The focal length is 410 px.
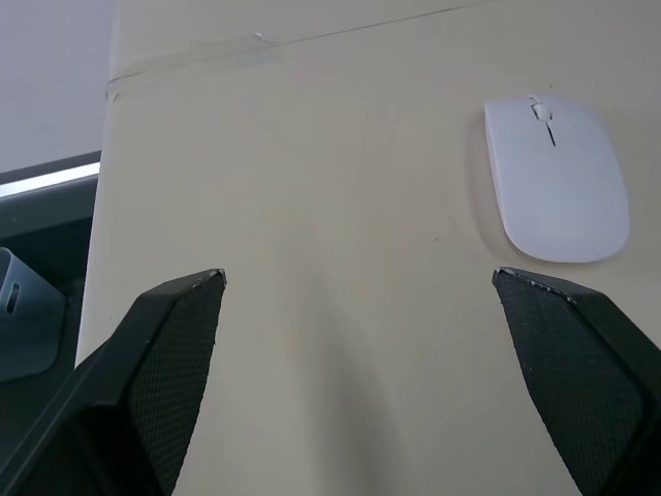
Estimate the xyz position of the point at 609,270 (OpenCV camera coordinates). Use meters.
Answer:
(0.122, 0.010, 0.175)

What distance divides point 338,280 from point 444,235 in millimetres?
57

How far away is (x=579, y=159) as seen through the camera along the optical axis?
0.20 m

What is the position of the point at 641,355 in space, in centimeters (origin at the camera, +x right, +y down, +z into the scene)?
(4.8, 1.7, 6.1)

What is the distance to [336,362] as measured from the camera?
0.17m

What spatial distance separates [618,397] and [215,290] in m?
0.08

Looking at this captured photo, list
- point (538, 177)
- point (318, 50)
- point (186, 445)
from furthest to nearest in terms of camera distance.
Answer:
point (318, 50), point (538, 177), point (186, 445)

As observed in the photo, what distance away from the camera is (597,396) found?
65 mm

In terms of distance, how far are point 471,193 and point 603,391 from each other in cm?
16.0

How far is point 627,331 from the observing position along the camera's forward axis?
0.07 meters

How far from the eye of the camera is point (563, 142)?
21.3 centimetres

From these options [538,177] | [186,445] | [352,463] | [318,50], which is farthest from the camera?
[318,50]

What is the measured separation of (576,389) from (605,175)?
16.9cm

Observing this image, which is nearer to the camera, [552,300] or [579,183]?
[552,300]

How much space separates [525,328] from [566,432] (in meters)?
0.02

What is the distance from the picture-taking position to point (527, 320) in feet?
0.28

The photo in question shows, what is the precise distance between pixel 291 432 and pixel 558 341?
11.4 centimetres

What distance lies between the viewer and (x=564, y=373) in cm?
7.3

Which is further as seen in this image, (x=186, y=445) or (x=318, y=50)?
(x=318, y=50)

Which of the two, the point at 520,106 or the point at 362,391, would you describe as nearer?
the point at 362,391

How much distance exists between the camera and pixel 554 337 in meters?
0.08

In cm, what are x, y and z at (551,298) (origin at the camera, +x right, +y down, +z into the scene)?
(4.2, 1.0, 7.7)

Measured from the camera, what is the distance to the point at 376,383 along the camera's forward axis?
0.535 feet
